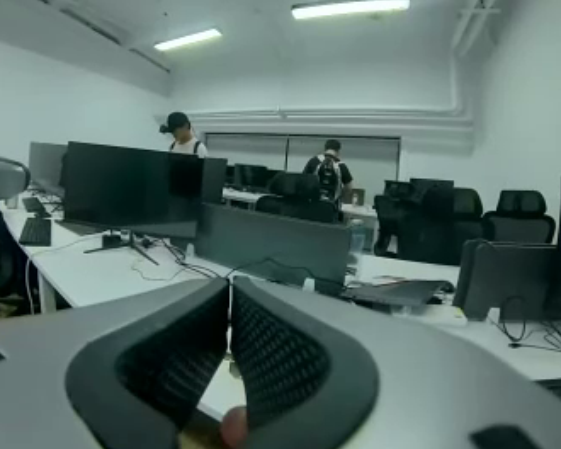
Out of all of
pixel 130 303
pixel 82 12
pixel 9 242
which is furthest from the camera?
pixel 82 12

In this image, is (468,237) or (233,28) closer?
(468,237)

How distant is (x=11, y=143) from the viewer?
84.83 inches

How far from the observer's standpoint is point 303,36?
3250mm

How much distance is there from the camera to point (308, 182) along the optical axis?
167.6cm

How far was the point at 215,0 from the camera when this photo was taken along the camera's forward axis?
2503mm

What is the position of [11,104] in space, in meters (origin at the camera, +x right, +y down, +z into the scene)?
(-3.506, -1.334, 1.991)

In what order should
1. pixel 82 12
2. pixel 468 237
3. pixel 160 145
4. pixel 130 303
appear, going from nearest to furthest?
1. pixel 130 303
2. pixel 468 237
3. pixel 82 12
4. pixel 160 145

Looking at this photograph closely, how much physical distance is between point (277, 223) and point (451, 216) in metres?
1.089

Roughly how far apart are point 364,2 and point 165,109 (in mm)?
4307

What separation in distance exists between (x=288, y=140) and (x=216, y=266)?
11.749 ft

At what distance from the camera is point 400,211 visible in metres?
2.421

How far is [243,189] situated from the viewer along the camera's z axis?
4294 millimetres

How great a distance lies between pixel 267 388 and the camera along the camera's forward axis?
0.313ft

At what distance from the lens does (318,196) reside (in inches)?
64.84

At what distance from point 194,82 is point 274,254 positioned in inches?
181.97

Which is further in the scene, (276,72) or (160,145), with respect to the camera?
(160,145)

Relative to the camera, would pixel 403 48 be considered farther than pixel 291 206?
Yes

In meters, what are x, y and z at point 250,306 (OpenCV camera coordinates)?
(-0.011, 0.032, 0.100)

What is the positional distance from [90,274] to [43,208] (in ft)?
3.583

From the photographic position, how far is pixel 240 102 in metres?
3.962

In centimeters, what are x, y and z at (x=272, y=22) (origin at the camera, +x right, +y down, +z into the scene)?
(-1.9, -285.1, 295.2)

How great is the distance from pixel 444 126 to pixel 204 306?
398.3cm
